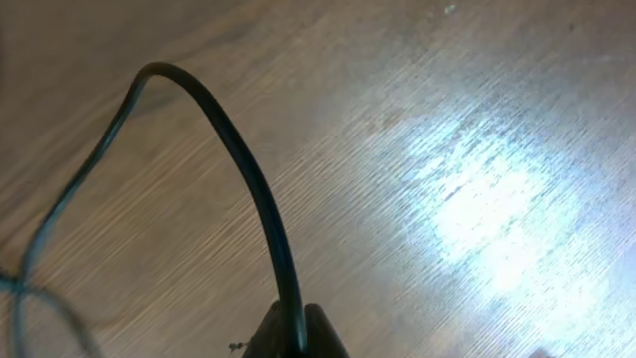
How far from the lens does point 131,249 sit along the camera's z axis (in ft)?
0.754

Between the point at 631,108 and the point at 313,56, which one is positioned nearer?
the point at 313,56

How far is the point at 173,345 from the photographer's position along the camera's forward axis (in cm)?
24.8

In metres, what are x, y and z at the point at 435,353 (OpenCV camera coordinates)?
(0.078, 0.115, 0.299)

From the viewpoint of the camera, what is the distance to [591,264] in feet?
1.047

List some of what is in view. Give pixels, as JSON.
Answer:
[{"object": "cable", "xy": [257, 191]}]

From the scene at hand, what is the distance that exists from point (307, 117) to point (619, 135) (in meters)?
0.216

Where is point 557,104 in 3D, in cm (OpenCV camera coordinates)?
(15.1, -4.7, 28.2)

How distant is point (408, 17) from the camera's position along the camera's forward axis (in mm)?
243

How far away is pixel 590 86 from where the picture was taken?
0.936 feet

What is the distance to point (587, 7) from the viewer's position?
27.2 cm

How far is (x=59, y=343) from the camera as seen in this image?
0.231 metres

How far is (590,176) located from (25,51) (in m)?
0.341

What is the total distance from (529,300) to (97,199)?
28.3 centimetres

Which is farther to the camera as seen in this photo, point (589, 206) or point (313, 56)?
point (589, 206)

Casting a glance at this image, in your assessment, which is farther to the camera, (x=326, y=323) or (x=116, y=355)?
(x=116, y=355)

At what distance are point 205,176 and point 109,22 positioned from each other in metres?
0.088

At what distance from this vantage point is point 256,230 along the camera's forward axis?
0.246 m
